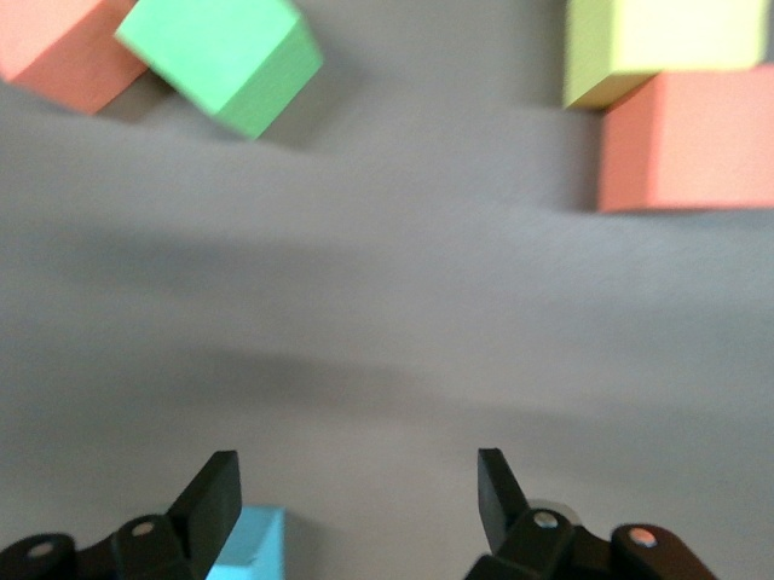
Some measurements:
Which way to the light blue block at pixel (254,550) from the tool tip, left or right? Use a full sentence.
Answer:
Relative to the end effector, the light blue block at pixel (254,550) falls on the left.
how far do I still have to push forward to be even with the orange block at pixel (689,139)
(in millimetres) Use a full sentence.
Answer:
The orange block at pixel (689,139) lies ahead of the gripper tips, along the gripper axis, by 60 millimetres.
Relative to my fingertips, how far to the side is the orange block at pixel (689,139), in millimetres? Use a full sentence.
Answer:
Relative to the jaws, the side-to-side position of the orange block at pixel (689,139) is 148 millimetres right.
how far is the light blue block at pixel (254,550) in front of gripper along the direction its pointing
(in millimetres) Use a full sentence.
Answer:
In the pointing direction, the distance still to close between the jaws and the light blue block at pixel (254,550) is 84 millimetres.
